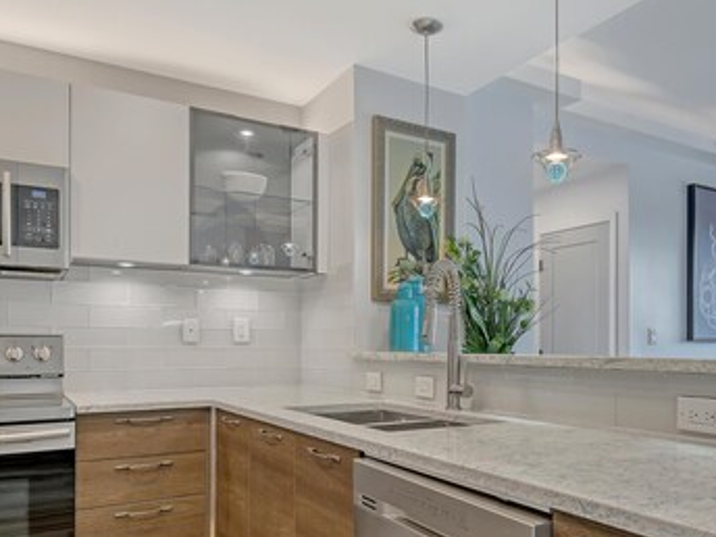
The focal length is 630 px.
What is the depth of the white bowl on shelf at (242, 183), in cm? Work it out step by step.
Opposite edges: (223, 180), (267, 185)
Real span ≈ 20.3 cm
Span in pixels = √((267 - 223)² + (185 - 180)²) = 44 px
Depth = focal length · real span / span in pixels = 630 · 20.3 / 44 = 290.7 cm
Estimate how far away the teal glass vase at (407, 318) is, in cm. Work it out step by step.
Opposite edges: (412, 275), (408, 352)
Real span ≈ 33.4 cm
Span in pixels = √((412 - 408)² + (352 - 275)²) = 77 px
Depth = focal length · real span / span in pixels = 630 · 33.4 / 77 = 273.3 cm
